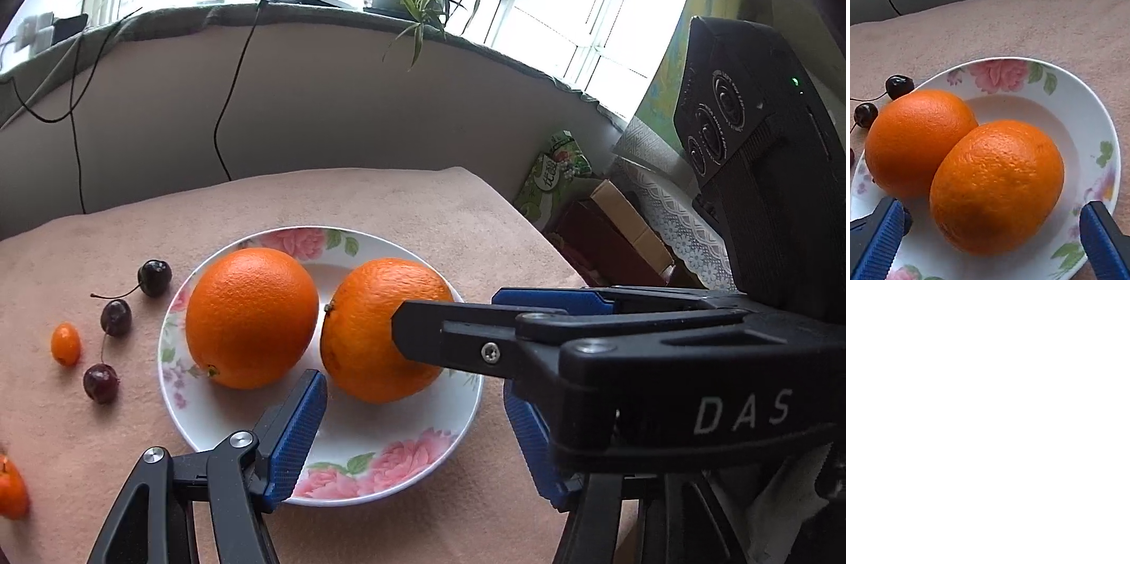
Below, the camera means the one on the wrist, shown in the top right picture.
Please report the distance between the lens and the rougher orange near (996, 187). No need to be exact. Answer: 0.13 m
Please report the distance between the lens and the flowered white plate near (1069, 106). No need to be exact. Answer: 0.20 m
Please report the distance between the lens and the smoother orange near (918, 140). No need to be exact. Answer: 0.18 m
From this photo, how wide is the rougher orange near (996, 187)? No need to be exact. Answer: 0.07 m
